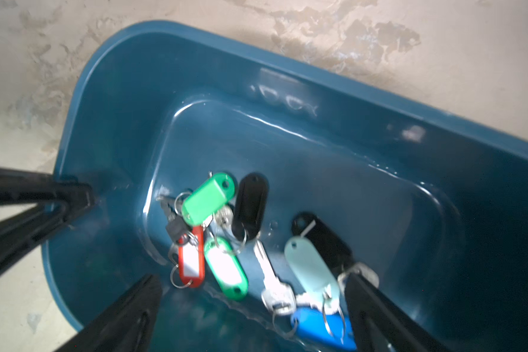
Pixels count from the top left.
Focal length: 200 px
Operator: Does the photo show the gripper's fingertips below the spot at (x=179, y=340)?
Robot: No
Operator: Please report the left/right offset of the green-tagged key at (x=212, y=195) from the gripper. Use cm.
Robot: left: 3.4
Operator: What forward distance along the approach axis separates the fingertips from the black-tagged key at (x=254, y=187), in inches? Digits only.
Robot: 3.2
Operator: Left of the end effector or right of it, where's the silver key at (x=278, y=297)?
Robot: right
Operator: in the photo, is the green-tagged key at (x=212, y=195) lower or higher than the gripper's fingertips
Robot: Higher
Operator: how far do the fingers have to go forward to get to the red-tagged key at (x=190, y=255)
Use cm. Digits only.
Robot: 6.1
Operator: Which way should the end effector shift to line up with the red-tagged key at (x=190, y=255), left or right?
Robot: left
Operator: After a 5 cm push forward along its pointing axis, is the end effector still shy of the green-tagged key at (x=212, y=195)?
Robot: Yes
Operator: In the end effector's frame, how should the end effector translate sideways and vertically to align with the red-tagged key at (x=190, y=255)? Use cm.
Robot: left: 5.3, then down: 4.8
